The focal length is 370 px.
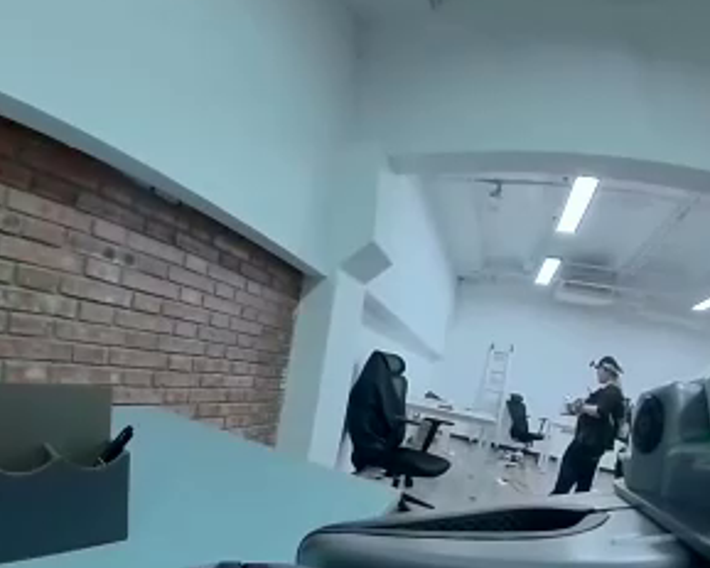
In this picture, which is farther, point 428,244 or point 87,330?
point 428,244

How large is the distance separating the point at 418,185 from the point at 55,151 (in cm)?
334.2

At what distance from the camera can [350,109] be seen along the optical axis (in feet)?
7.00

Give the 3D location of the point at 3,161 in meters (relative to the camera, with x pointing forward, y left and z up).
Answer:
(0.583, 0.709, 0.327)

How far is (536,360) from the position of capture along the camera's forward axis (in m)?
5.51

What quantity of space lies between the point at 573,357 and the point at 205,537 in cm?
614.6

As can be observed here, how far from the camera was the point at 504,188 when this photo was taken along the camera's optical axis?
13.169 ft

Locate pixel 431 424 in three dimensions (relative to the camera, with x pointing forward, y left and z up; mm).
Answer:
(2653, -591, -983)

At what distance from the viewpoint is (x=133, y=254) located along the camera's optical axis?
92.8 centimetres

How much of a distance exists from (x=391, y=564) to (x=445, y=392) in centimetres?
589.3

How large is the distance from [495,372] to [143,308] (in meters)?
5.46

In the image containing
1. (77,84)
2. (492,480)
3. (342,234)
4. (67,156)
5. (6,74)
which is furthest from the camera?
(492,480)

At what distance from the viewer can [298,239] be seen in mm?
1583

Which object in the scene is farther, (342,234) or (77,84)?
(342,234)

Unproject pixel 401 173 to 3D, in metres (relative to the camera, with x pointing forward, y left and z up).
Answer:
(2.185, -0.267, 0.611)

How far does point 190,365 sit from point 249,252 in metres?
0.52

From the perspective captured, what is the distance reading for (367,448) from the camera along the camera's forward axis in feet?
7.73

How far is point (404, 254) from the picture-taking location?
323.2 centimetres

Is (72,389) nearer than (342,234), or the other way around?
(72,389)

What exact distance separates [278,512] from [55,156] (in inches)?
36.07

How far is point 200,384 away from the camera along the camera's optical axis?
118.1 cm

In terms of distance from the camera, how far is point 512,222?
15.469 feet

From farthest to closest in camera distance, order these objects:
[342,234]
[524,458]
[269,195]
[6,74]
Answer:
1. [524,458]
2. [342,234]
3. [269,195]
4. [6,74]
